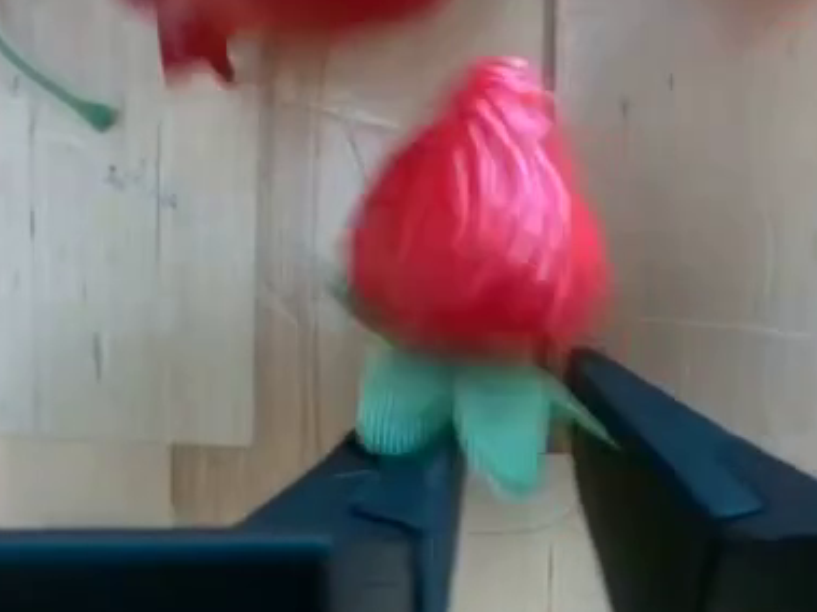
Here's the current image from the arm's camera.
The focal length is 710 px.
How far must I translate sideways so my jaws align with the red strawberry seen at (479, 274) in centimetres? Answer in JSON. Use signs: + is right. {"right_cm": -0.8}
Find how much the red strawberry seen at (479, 274) is above or below the end effector axis, per the wrist camera. [centimetres] Answer in JSON. Count up as positive. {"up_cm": 2.3}
